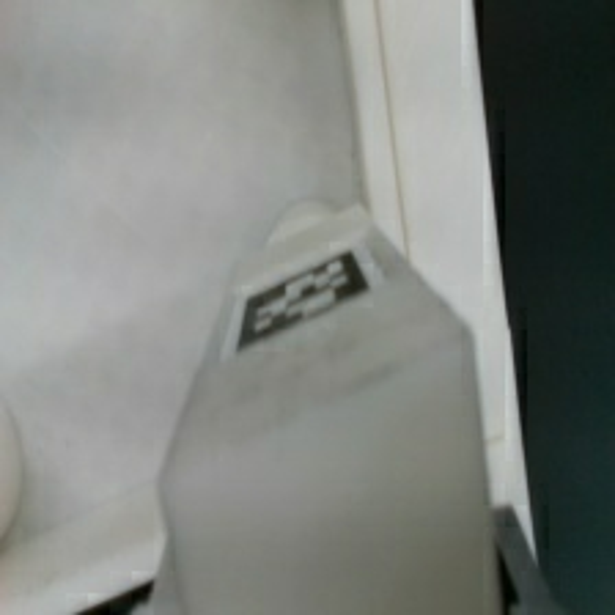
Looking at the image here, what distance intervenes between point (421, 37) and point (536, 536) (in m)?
0.101

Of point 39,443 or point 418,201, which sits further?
point 39,443

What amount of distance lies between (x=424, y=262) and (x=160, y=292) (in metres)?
0.078

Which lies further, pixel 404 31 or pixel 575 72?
pixel 575 72

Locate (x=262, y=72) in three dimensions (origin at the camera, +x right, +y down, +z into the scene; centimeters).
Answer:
(-1.4, -3.7, 12.4)

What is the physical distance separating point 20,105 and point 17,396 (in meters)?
0.051

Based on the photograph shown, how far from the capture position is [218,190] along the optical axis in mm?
129

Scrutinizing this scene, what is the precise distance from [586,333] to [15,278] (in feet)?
0.574

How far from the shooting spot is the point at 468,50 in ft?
0.323

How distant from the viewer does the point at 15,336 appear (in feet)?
0.441

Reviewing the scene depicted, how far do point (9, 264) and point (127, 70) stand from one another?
0.050 m

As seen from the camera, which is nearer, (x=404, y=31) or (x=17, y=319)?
(x=404, y=31)

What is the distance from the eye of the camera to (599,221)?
0.130m

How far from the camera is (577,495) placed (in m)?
0.141

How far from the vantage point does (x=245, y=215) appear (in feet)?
0.424

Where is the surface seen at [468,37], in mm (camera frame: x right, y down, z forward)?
(35, -34, 98)

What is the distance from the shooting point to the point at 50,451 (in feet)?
0.455

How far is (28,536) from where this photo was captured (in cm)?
14.2

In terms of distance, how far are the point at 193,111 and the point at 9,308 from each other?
0.067m

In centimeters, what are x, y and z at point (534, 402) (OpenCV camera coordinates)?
(7.0, 1.8, 13.7)

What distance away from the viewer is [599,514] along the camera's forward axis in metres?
0.141
